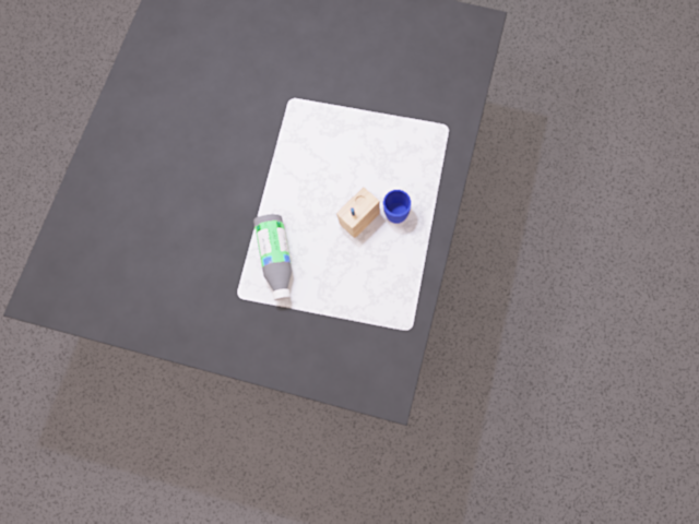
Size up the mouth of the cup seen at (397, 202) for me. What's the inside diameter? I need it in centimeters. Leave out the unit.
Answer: 5
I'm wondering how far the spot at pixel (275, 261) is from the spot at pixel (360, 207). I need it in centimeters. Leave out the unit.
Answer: 18
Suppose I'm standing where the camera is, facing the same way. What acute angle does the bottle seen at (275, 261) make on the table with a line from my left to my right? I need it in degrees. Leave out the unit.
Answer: 79
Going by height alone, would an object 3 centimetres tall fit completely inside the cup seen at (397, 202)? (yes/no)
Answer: yes
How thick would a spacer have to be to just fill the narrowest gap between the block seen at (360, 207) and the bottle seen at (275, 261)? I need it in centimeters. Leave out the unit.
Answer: 10
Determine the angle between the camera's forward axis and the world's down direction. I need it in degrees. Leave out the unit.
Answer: 15
